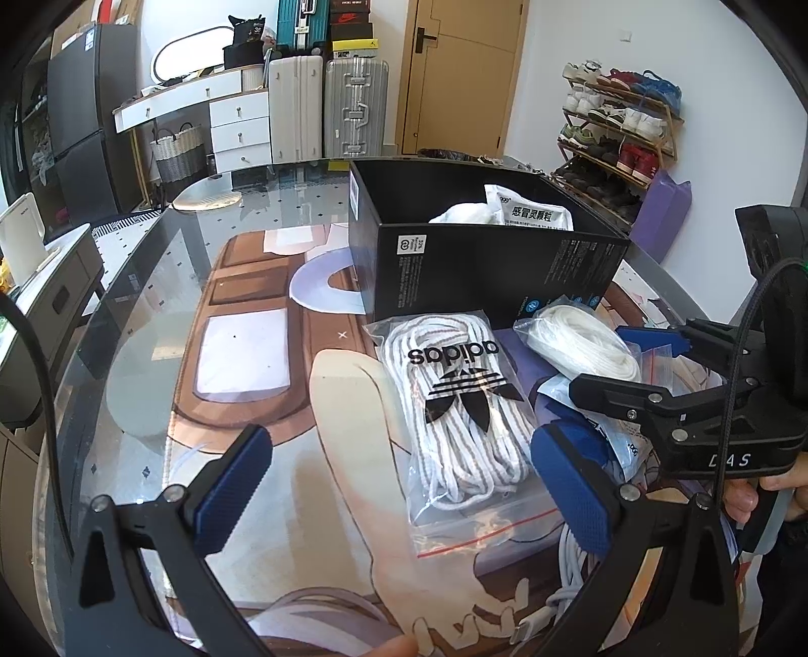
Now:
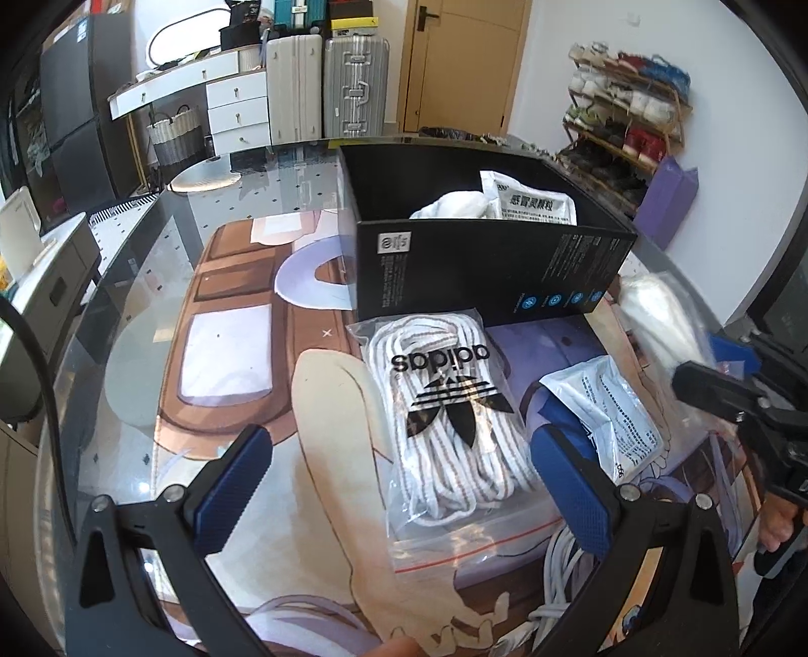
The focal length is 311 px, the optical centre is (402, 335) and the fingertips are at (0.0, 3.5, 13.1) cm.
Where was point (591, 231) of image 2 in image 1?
[588, 237]
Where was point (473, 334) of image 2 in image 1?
[482, 332]
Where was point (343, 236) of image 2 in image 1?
[354, 247]
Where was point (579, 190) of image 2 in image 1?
[576, 203]
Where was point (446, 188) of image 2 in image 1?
[453, 200]
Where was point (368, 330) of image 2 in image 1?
[384, 330]
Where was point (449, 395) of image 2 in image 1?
[463, 385]
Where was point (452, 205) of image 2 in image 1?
[460, 215]
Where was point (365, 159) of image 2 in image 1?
[377, 172]
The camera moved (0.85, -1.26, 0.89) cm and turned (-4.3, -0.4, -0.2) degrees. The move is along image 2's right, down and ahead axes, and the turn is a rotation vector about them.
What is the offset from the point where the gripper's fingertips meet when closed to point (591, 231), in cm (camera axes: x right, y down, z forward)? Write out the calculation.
Match in image 1: (588, 237)
Lens distortion: large, but it mostly cancels out here
Corrected for the turn = (588, 237) rotated by (4.3, 0.4, 0.2) degrees = (596, 211)
Disparity in y = 211 − 231 = -20 px
Pixels from centre = 211 − 335 = -124 px
Depth = (focal length × move down − pixels from centre × move ahead) ÷ disparity = (311 × (-1.26) − (-124) × 0.89) ÷ (-20) = (-391.86 − (-110.36)) ÷ (-20) = -281.5 ÷ (-20) = 14.1 cm
Right of the camera ≈ 10.4 cm
Down from the camera ≈ -5.8 cm
Offset = (right, down, depth) − fingertips = (10.4, -5.8, 14.1) − (0.0, 3.5, 13.1) = (10.4, -9.3, 1.0) cm
Would the fingertips close on that exact spot? no
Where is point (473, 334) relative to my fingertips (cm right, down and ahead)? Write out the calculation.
Match in image 1: (482, 332)
Lens distortion: small
Corrected for the turn = (482, 332) rotated by (4.3, 0.4, 0.2) degrees = (485, 309)
Disparity in y = 309 − 334 = -25 px
Pixels from centre = 309 − 335 = -26 px
Depth = (focal length × move down − pixels from centre × move ahead) ÷ disparity = (311 × (-1.26) − (-26) × 0.89) ÷ (-25) = (-391.86 − (-23.14)) ÷ (-25) = -368.72 ÷ (-25) = 14.7 cm
Right of the camera = (x − centre x) × depth ÷ focal length = (473 − 402) × 14.7 ÷ 311 = 3.4 cm
Down from the camera = (y − centre y) × depth ÷ focal length = (334 − 335) × 14.7 ÷ 311 = 0.0 cm
Offset = (right, down, depth) − fingertips = (3.4, 0.0, 14.7) − (0.0, 3.5, 13.1) = (3.4, -3.5, 1.6) cm
Would the fingertips close on that exact spot? no
